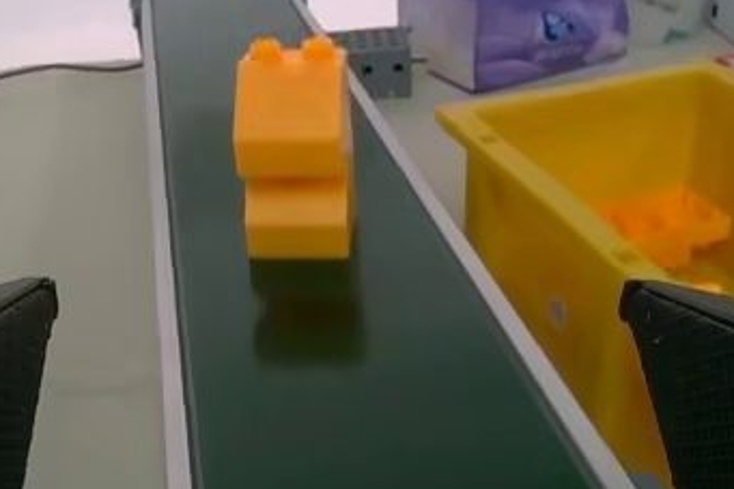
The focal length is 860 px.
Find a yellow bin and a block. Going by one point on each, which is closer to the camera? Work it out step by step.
Yellow bin: pixel (633, 147), depth ≈ 35.2 cm
Block: pixel (293, 134), depth ≈ 23.5 cm
Compare the depths: 23.5 < 35.2
Closer: block
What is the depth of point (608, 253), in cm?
22.8
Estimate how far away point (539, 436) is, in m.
0.18
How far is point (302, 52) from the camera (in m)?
0.24
